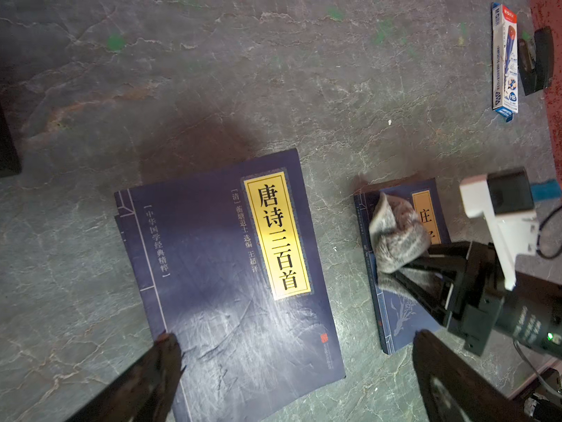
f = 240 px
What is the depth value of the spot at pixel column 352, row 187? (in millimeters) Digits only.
288
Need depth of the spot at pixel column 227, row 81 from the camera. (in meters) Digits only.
0.245
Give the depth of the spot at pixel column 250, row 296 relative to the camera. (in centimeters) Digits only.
18.4
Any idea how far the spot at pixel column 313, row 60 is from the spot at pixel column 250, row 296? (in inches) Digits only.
10.1
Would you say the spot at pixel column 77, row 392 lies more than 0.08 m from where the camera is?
yes
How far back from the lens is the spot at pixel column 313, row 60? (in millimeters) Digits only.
281
